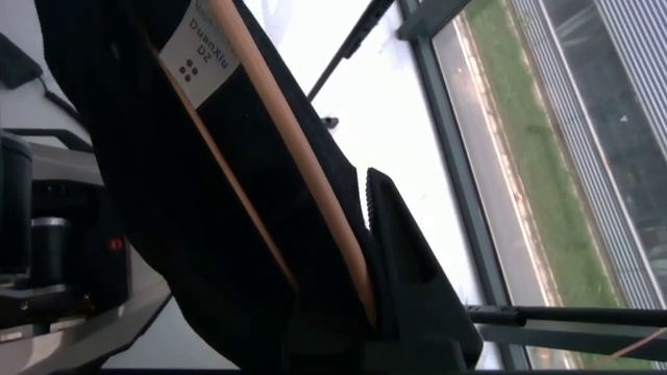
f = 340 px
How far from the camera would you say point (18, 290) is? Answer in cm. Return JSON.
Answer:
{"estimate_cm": 59.2}
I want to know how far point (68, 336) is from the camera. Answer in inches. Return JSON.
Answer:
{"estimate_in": 23.3}
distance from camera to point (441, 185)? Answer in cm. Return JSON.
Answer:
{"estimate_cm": 99.8}
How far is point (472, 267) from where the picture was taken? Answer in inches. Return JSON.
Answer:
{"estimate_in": 37.4}
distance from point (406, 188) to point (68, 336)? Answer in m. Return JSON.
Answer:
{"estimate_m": 0.832}
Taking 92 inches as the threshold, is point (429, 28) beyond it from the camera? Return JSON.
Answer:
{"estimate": false}
